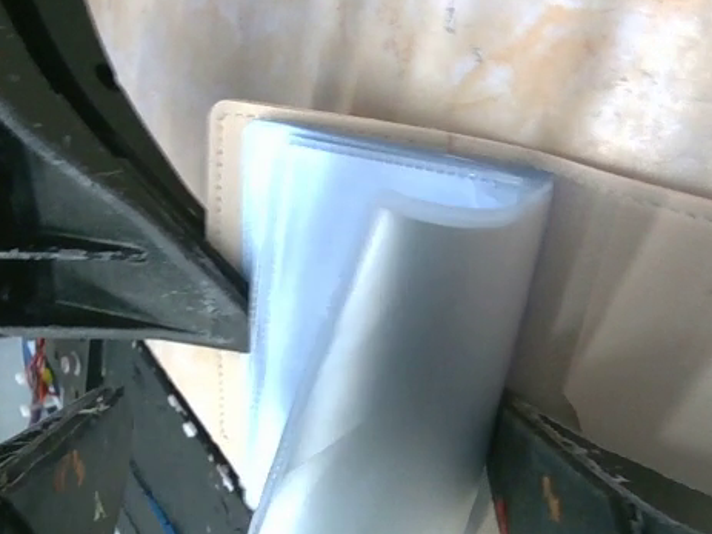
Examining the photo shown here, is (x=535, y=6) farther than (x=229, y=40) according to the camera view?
No

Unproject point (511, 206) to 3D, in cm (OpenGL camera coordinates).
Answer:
(2.6, 1.0, -11.5)

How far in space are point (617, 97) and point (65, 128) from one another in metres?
0.12

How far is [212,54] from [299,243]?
0.14 m

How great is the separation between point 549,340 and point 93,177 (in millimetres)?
112

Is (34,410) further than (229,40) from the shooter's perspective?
Yes

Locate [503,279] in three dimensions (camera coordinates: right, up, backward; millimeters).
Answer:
(26, -2, -119)

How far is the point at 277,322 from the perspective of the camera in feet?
0.42

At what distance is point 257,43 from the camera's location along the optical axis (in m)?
0.22

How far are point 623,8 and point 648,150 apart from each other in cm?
2.6

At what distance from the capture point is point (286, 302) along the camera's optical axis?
4.98 inches

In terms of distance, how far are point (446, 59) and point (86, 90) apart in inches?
3.59

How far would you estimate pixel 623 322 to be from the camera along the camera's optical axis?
5.04 inches

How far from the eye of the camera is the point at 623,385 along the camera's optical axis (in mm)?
129

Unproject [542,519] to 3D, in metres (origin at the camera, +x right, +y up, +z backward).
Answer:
(0.030, -0.041, -0.106)

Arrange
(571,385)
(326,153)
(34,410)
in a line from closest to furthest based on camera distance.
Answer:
(326,153) < (571,385) < (34,410)

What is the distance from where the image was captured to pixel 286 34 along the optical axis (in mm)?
204

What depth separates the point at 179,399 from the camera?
289 millimetres

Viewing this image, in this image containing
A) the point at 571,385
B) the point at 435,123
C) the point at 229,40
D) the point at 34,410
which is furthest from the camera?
the point at 34,410

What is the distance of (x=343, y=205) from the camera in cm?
11.5

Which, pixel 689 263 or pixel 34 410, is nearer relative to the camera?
pixel 689 263

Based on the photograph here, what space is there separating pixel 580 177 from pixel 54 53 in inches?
5.10

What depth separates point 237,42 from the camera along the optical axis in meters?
0.23
